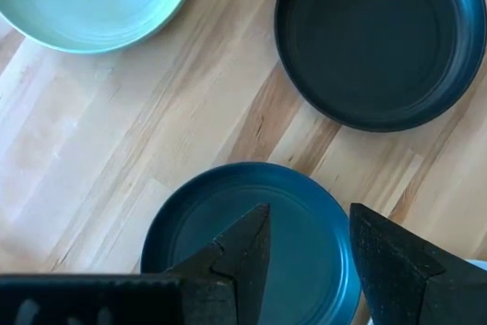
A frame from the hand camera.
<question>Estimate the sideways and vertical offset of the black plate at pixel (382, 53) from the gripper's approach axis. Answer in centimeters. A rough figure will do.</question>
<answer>Right by 8 centimetres; up by 6 centimetres</answer>
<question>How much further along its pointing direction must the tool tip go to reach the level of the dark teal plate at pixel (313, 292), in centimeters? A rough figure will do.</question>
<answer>13 centimetres</answer>
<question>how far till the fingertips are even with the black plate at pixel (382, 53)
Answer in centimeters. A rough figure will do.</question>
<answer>22 centimetres</answer>
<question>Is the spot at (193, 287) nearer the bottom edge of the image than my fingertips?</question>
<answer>Yes</answer>
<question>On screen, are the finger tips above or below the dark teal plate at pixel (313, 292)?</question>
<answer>Above</answer>
